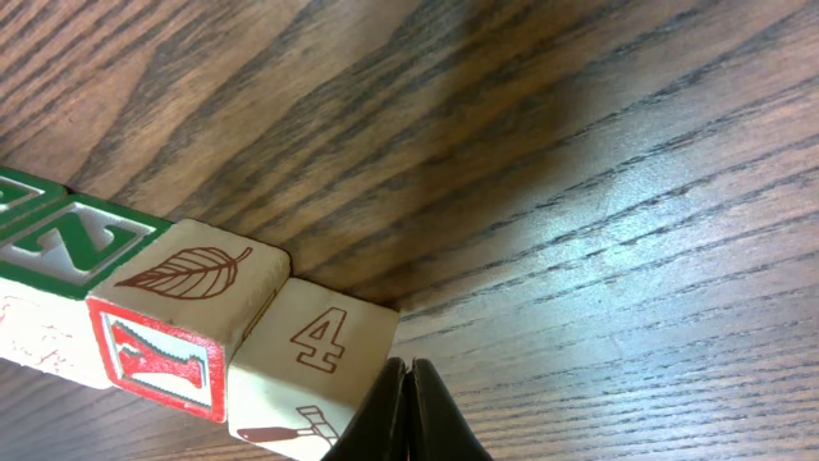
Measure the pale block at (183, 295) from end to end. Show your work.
Actual size ~ 4.1 cm
Edge pixels: (140, 394), (213, 228)
Size in pixels = sqrt((213 - 140)**2 + (394 - 228)**2) = 181 px
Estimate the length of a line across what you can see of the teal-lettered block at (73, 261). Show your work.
Actual size ~ 4.2 cm
Edge pixels: (38, 367), (94, 199)
Size in pixels = sqrt((94 - 38)**2 + (367 - 199)**2) = 177 px
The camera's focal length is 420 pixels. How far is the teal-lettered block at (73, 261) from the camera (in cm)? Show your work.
Depth = focal length * actual size / size in pixels = 420 * 4.2 / 177 = 10.0 cm
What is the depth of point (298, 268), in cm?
10.7
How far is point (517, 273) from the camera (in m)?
0.096
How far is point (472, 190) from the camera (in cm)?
8.7
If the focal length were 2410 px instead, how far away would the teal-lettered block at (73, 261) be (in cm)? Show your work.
Depth = focal length * actual size / size in pixels = 2410 * 4.2 / 177 = 57.2 cm
